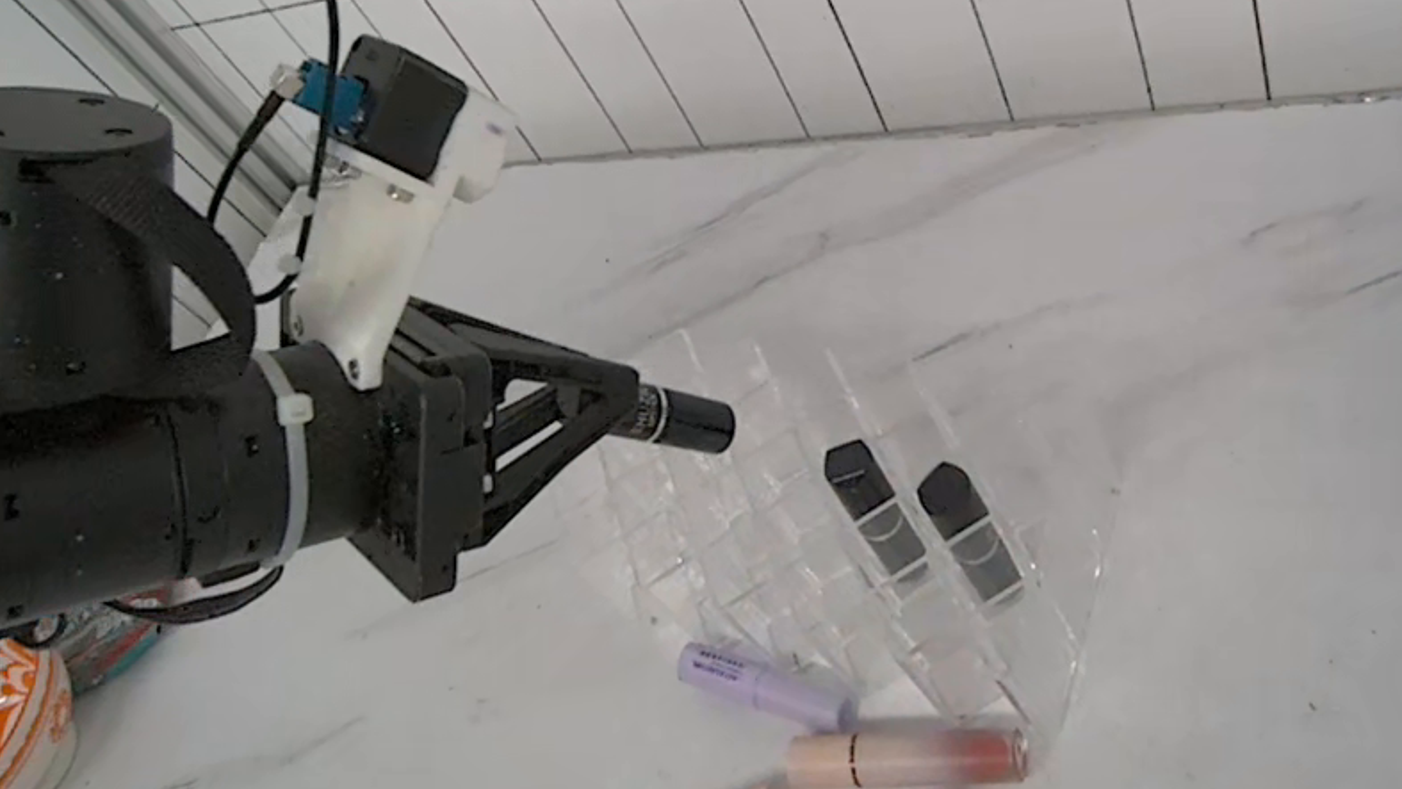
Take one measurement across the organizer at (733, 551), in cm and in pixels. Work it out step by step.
Actual size ≈ 14.0 cm
Opposite edges: (809, 670), (888, 369)
Apparent size = √((888 − 809)² + (670 − 369)²) = 311 px
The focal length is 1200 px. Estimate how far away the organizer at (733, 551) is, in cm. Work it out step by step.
Distance from the camera = focal length × actual size ÷ apparent size = 1200 × 14.0 ÷ 311 = 54.0 cm
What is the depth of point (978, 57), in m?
0.65
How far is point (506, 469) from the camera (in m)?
0.37
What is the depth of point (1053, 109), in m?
0.66
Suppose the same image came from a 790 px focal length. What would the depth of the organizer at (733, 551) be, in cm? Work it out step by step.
Distance from the camera = focal length × actual size ÷ apparent size = 790 × 14.0 ÷ 311 = 35.6 cm
